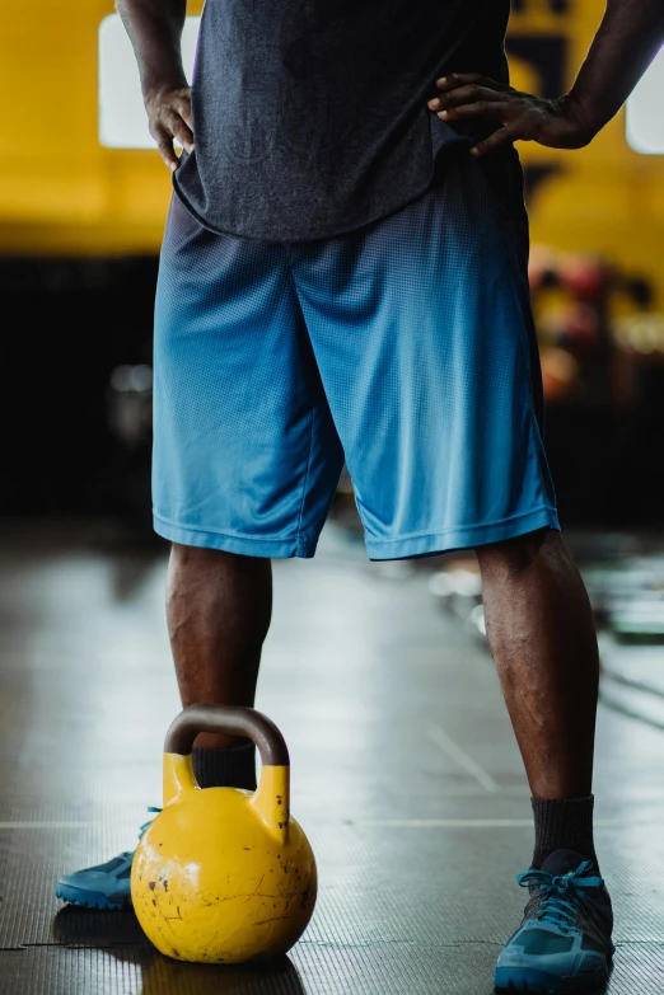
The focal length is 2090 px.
Prompt: Wider than 40 cm? I mean the yellow kettlebell. (yes/no)
Response: no

Prompt: i wonder if the black ankle sock near (x=562, y=827) is wider than 4 cm
(yes/no)
Response: yes

Prompt: Tell me how wide the blue athletic shorts near (x=355, y=378) is. (in centimetres)
Response: About 47 cm.

Prompt: Sanity check: how long is the yellow kettlebell really, in centimetres?
Response: Roughly 28 cm.

